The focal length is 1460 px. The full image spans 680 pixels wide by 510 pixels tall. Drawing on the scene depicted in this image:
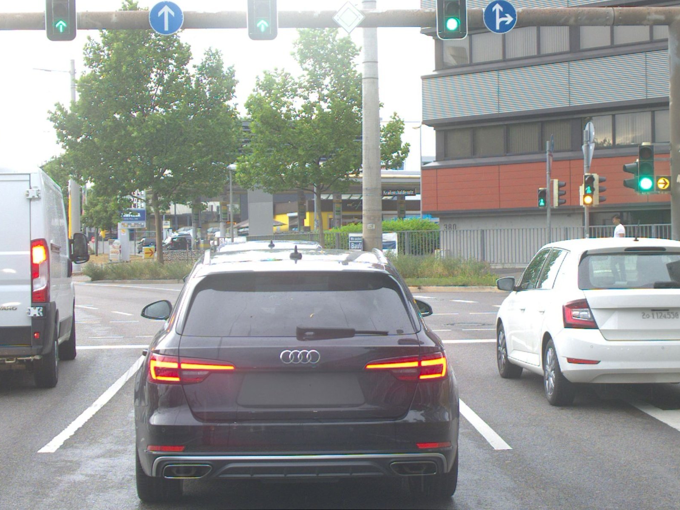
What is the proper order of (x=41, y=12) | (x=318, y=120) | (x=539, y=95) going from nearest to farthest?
(x=41, y=12) < (x=318, y=120) < (x=539, y=95)

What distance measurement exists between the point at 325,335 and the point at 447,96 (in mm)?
57206

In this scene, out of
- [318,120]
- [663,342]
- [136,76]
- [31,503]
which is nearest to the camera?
[31,503]

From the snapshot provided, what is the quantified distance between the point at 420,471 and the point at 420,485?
1.18 feet

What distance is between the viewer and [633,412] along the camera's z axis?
12.2 meters

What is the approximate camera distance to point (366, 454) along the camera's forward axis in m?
7.34

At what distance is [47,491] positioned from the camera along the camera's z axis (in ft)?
28.2

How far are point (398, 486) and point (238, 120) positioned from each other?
160ft

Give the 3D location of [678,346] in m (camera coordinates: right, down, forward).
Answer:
(2.79, 0.75, 12.04)

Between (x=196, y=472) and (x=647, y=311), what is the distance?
5886 mm

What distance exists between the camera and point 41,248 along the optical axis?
541 inches

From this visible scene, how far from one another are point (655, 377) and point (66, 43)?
15320mm

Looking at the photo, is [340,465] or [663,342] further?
[663,342]

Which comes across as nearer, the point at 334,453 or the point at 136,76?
the point at 334,453

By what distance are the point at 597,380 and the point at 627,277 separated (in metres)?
0.90

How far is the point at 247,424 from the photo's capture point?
7296 mm

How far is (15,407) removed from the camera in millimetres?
12921

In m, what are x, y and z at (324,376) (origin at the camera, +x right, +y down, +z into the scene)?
(-0.08, 0.60, 7.27)

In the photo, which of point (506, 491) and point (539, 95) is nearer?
point (506, 491)

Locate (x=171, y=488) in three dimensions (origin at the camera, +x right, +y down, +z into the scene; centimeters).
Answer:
(-84, 116, 727)

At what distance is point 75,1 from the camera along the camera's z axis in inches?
973

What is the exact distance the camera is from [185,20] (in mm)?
25001

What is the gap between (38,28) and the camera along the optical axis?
2493cm
